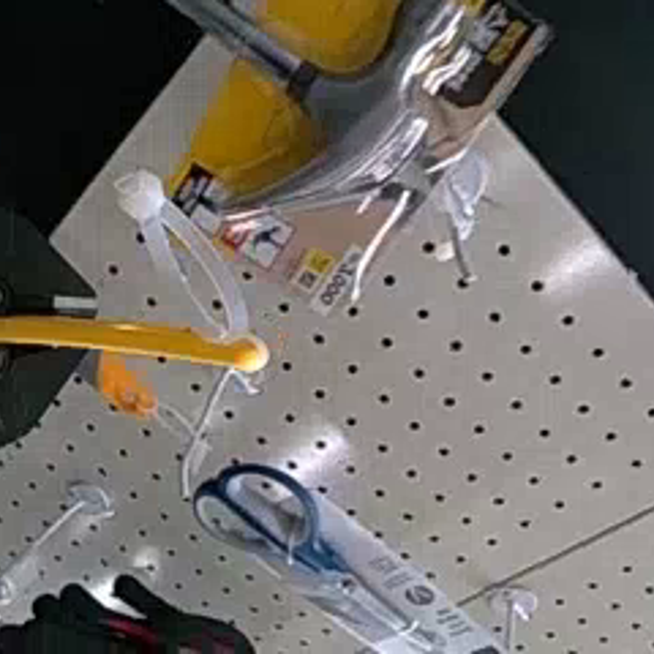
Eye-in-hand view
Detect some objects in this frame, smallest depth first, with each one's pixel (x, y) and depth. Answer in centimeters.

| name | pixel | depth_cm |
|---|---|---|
| yellow packaged tool | [254, 134] | 23.3 |
| orange plastic clip | [115, 382] | 30.3 |
| blue handled scissors | [227, 505] | 31.9 |
| metal pegboard hook | [513, 603] | 44.7 |

